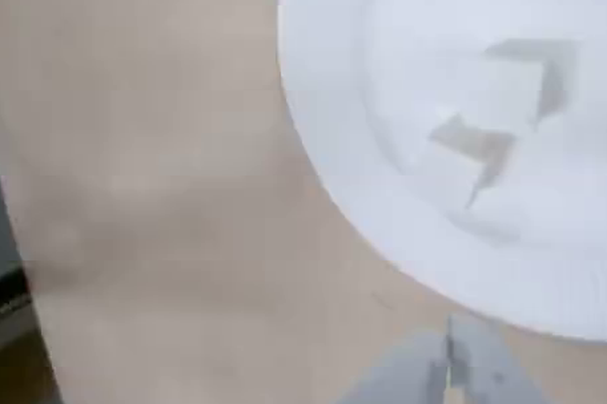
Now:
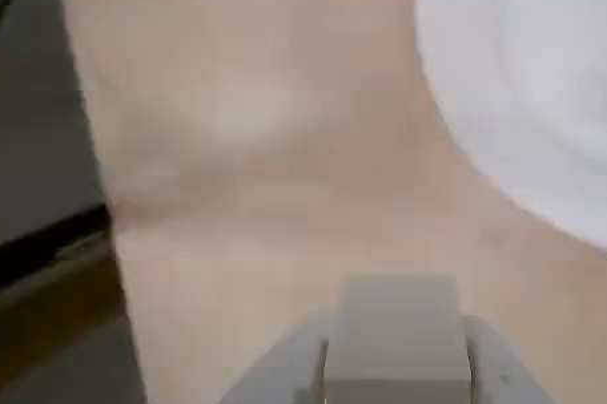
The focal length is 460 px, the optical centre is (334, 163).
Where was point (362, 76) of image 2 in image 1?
[252, 134]
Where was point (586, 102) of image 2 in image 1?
[459, 164]
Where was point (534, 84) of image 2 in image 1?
[407, 145]
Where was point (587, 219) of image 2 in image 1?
[471, 288]
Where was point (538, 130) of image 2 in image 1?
[416, 193]
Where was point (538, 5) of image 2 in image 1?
[400, 65]
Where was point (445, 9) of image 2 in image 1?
[310, 71]
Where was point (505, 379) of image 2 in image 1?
on the gripper
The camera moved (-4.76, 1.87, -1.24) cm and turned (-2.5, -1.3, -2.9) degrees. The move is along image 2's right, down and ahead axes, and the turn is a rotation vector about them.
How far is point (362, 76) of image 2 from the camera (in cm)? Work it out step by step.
Match in image 1: (252, 134)
Lens distortion: small
Corrected for the turn = (252, 134) rotated by (2.5, 1.3, 2.9) degrees = (265, 110)
Parallax in x = 265 - 362 = -97 px
Pixels from centre = 265 - 334 = -69 px
Depth = (focal length * move right - pixels from centre * move ahead) / parallax = (460 * (-4.76) - (-69) * (-1.24)) / (-97) = (-2189.6 - 85.56) / (-97) = -2275.16 / (-97) = 23.5 cm
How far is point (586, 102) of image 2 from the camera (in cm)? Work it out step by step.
Match in image 1: (459, 164)
Lens distortion: small
Corrected for the turn = (459, 164) rotated by (2.5, 1.3, 2.9) degrees = (471, 151)
Parallax in x = 471 - 586 = -115 px
Pixels from centre = 471 - 334 = 137 px
Depth = (focal length * move right - pixels from centre * move ahead) / parallax = (460 * (-4.76) - 137 * (-1.24)) / (-115) = (-2189.6 - (-169.88)) / (-115) = -2019.72 / (-115) = 17.6 cm
